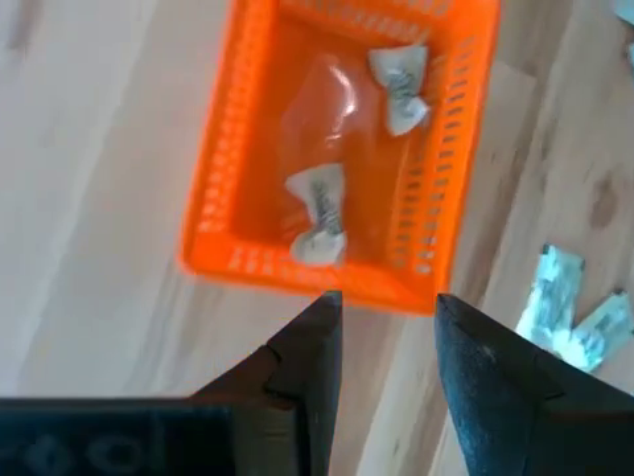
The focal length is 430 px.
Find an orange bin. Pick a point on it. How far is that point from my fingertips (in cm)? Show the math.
Where the fingertips would meet: at (395, 317), depth ≈ 11.0 cm
Orange bin: at (410, 179), depth ≈ 23.7 cm
Ahead = object depth − fingertip depth = 23.7 − 11.0 = 12.7 cm
Right of the fingertips ≈ 2.0 cm
Down from the fingertips ≈ -5.4 cm
Straight-line distance = √(ahead² + right² + down²) = √(12.7² + 2.0² + (-5.4)²) = 13.9 cm
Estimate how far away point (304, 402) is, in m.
0.064
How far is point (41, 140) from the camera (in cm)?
20.0
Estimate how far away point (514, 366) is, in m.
0.069
